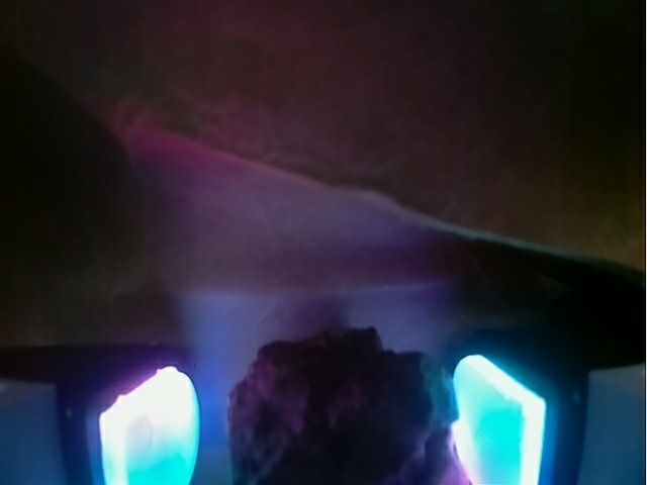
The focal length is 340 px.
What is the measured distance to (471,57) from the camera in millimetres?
90

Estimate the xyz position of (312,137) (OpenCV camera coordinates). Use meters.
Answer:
(0.002, -0.031, 0.094)

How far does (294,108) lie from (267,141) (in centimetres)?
1.2

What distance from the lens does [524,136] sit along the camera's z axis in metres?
0.092

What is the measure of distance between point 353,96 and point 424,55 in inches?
0.90

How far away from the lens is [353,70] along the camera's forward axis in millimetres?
92

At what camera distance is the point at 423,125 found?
0.305 feet

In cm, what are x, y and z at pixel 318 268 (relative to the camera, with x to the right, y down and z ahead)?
(0.3, 0.6, 8.8)

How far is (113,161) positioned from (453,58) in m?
0.099

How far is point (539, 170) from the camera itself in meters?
0.092

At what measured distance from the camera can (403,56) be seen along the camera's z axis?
0.296 ft

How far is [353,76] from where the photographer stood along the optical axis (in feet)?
0.302

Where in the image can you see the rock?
(340, 404)

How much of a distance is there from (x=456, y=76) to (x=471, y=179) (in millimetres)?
29

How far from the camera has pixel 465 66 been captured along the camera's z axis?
0.296 feet
